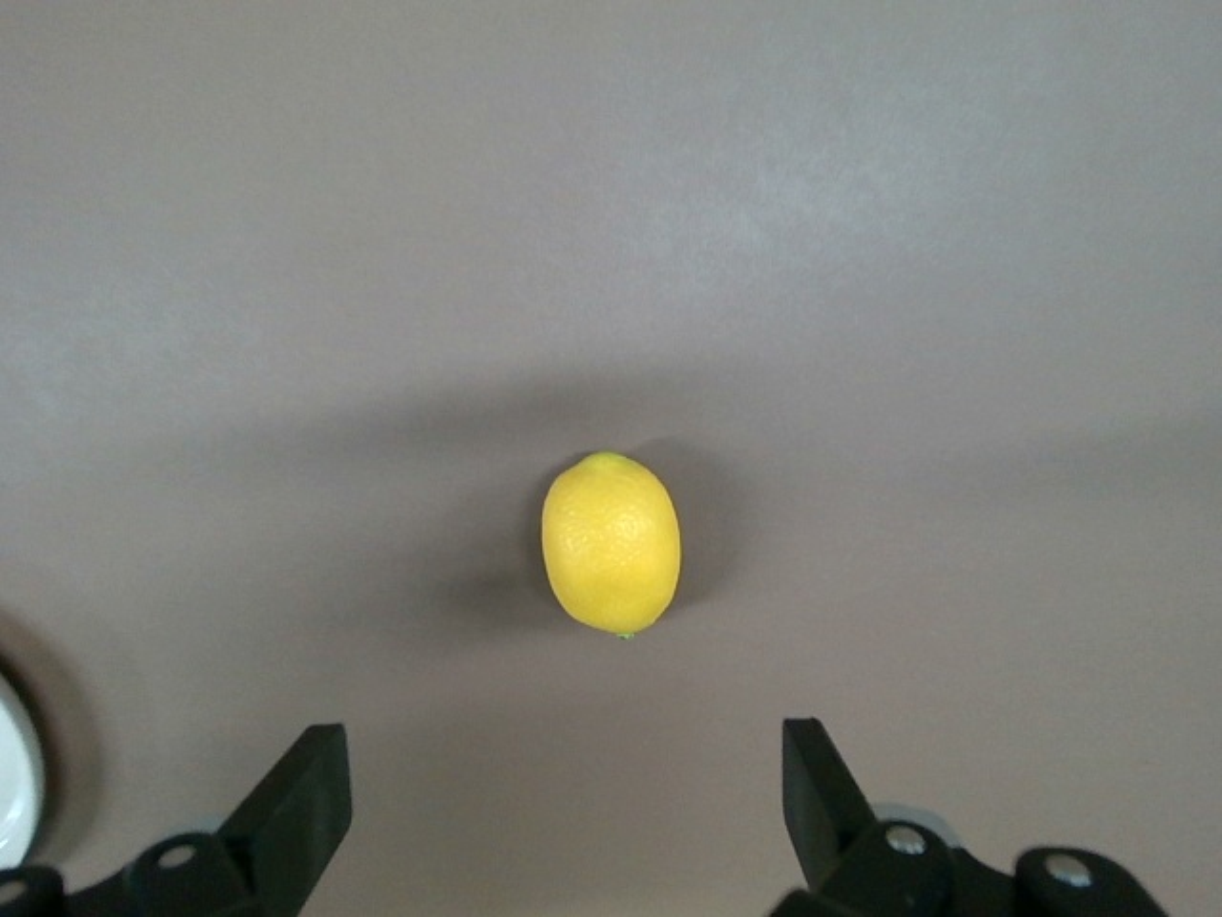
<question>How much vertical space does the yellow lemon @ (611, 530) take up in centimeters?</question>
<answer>4.8</answer>
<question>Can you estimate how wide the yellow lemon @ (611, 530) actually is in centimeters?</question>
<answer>6.2</answer>
